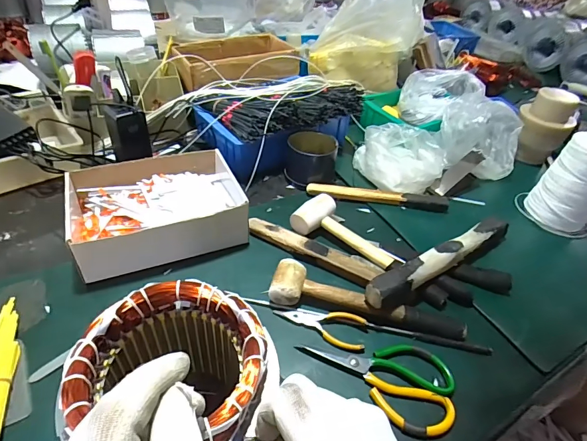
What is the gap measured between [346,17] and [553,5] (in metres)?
1.773

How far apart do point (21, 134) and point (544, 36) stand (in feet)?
5.765

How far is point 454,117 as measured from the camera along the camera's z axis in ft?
2.411

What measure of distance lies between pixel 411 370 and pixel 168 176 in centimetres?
48.1

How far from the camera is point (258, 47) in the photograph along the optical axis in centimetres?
97.7

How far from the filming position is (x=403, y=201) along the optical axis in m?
0.696

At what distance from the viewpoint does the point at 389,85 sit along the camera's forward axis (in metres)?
0.991

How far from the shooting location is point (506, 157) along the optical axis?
823 millimetres

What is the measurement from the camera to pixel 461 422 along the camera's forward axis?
42.3 cm

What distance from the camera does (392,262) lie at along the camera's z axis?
0.571 meters

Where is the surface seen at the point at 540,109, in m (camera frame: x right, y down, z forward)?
(0.554, -0.248, 0.841)

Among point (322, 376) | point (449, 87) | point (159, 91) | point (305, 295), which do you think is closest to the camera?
point (322, 376)

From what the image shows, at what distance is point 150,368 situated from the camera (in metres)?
0.186

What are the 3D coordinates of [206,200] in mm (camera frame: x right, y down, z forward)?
(-143, -32, 619)

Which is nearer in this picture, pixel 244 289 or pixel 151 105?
pixel 244 289

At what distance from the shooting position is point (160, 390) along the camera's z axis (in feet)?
0.601

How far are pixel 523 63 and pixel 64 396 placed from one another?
1.804 m

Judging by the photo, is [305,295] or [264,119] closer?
[305,295]

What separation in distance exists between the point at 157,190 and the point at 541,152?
857 mm

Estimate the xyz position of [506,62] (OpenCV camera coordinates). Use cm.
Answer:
(87.6, -65.0, 154.0)

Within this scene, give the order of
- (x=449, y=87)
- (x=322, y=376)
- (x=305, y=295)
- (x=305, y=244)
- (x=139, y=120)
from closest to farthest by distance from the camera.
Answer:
1. (x=322, y=376)
2. (x=305, y=295)
3. (x=305, y=244)
4. (x=139, y=120)
5. (x=449, y=87)

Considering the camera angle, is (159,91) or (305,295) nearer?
(305,295)

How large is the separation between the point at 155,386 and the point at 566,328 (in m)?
0.648
